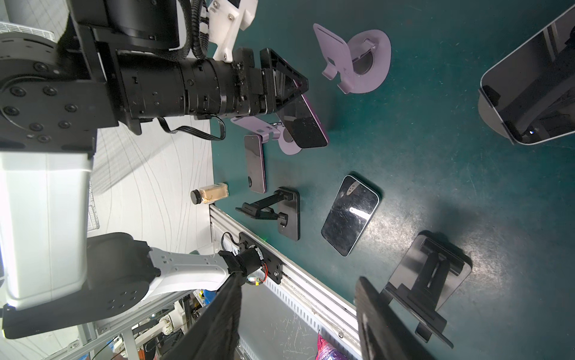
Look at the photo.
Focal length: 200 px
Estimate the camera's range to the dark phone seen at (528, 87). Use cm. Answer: 17.1cm
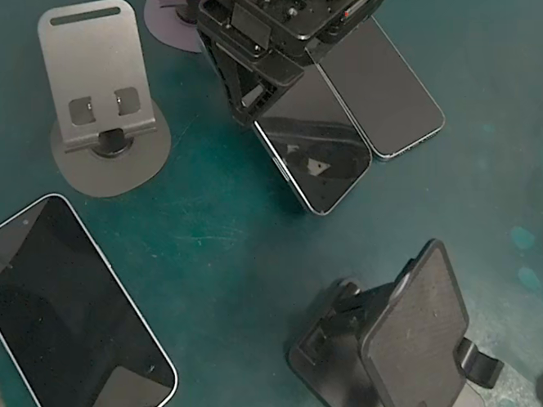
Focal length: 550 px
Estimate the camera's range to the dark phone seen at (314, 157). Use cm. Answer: 41.6cm
